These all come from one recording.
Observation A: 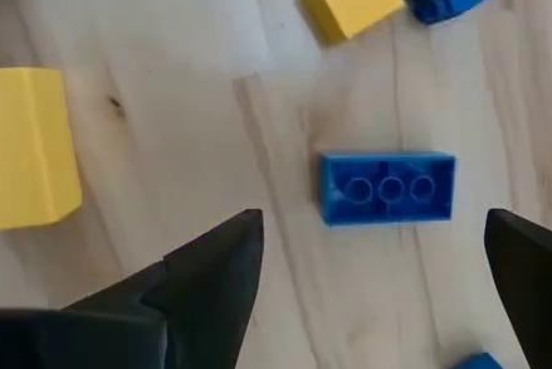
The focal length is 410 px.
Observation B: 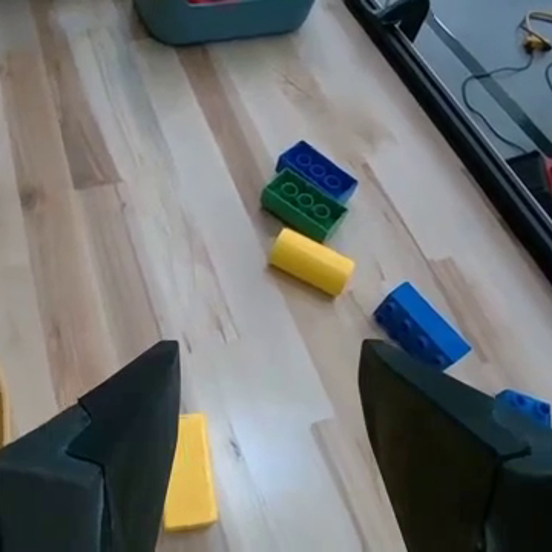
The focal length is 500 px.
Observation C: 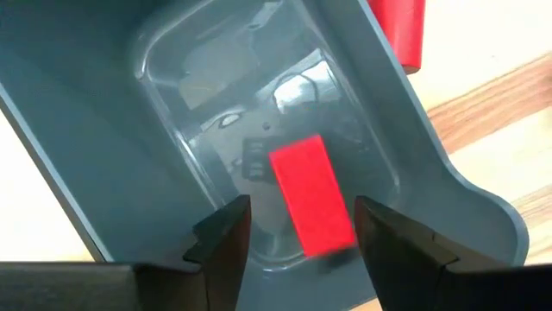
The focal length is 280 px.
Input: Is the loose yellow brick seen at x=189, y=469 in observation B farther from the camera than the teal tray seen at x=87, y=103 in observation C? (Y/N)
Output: Y
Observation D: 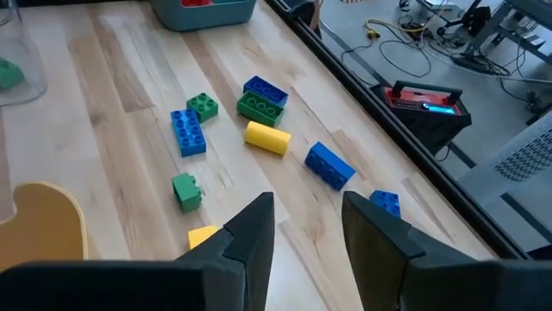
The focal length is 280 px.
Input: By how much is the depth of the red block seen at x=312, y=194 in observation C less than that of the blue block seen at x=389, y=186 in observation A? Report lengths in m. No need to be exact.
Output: 0.05m
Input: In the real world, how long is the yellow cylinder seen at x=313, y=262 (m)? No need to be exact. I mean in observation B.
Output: about 0.06m
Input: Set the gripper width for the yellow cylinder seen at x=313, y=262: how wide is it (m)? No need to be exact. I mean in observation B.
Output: about 0.03m
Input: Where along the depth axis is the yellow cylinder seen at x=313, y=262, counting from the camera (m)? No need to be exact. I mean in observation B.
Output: about 0.37m
